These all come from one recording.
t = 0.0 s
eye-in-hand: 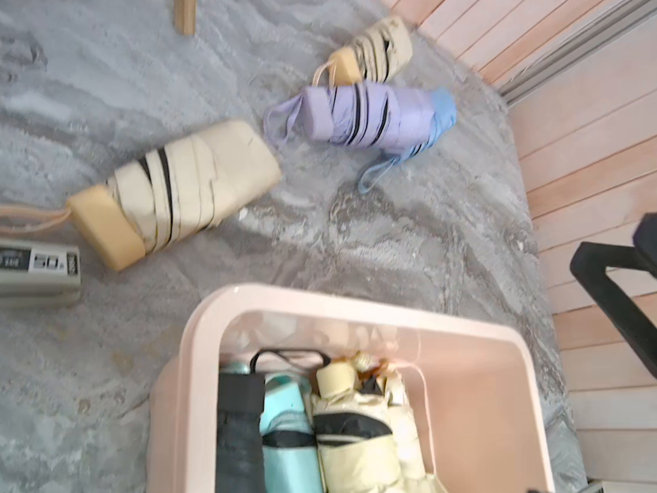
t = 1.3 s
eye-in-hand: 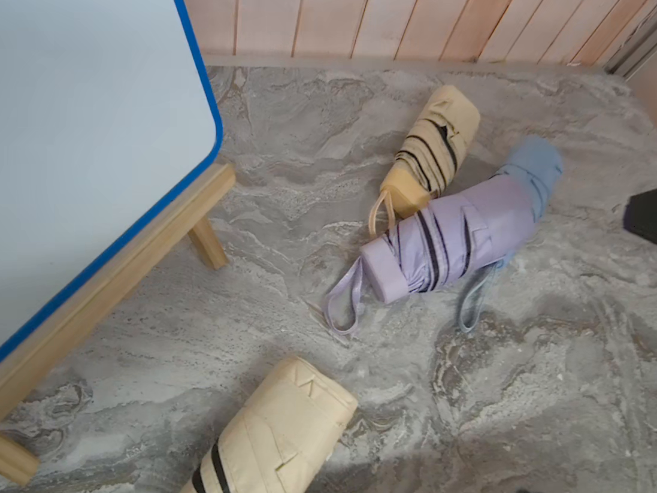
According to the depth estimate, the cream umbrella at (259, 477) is 237 mm from the camera.
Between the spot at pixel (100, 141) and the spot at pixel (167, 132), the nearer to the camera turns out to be the spot at pixel (100, 141).
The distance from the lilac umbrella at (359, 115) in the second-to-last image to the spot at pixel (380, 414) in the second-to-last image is 282 mm.
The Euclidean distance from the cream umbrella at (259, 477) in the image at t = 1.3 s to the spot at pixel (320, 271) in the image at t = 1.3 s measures 165 mm.
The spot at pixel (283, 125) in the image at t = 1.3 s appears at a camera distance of 417 mm.
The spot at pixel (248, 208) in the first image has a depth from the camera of 366 mm.
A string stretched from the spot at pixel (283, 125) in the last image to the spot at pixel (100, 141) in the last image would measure 233 mm.
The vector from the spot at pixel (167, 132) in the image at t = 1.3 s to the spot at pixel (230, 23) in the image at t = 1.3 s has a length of 255 mm.
